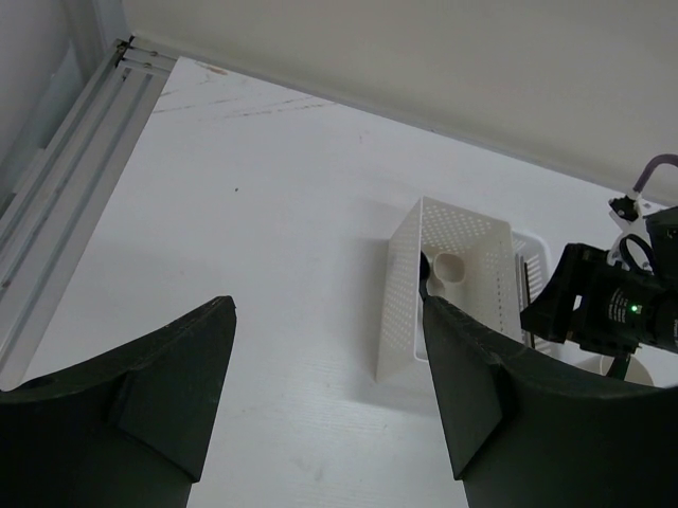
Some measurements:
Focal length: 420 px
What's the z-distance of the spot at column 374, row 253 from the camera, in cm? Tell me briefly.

Measured from the camera, the spot at column 374, row 253 is 54.2 cm away.

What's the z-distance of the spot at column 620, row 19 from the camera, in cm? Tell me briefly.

Measured from the camera, the spot at column 620, row 19 is 54.1 cm away.

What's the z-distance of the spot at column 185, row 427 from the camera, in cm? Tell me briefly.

Measured from the camera, the spot at column 185, row 427 is 10.3 cm away.

